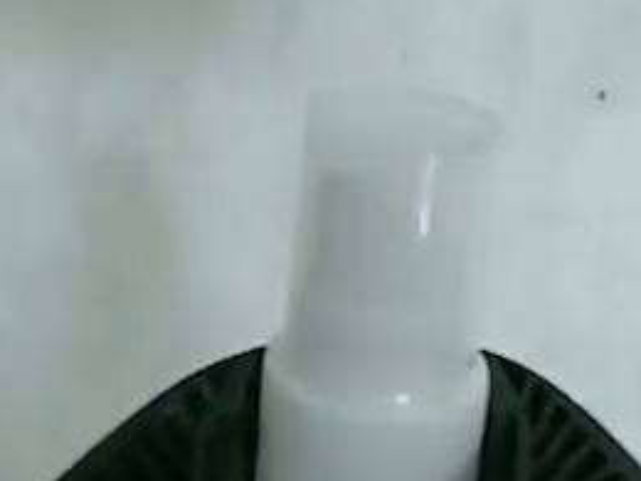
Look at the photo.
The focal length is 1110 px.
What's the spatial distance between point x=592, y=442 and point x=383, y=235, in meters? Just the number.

0.031

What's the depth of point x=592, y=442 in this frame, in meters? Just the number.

0.115

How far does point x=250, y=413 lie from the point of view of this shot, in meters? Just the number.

0.127

